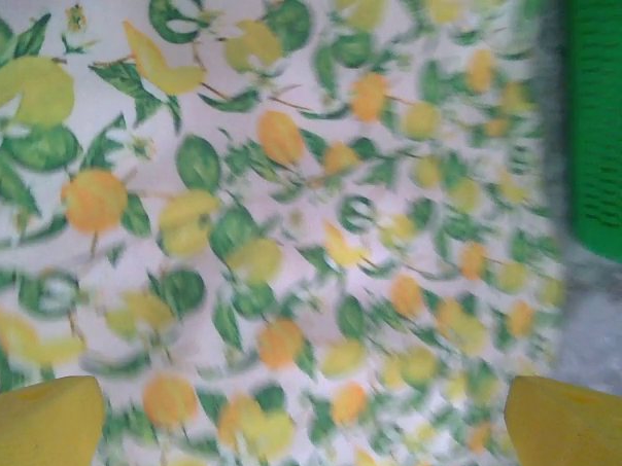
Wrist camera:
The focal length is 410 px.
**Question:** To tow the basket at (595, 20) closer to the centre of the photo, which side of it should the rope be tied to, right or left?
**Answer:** left

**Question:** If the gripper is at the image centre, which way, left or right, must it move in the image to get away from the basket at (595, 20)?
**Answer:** left

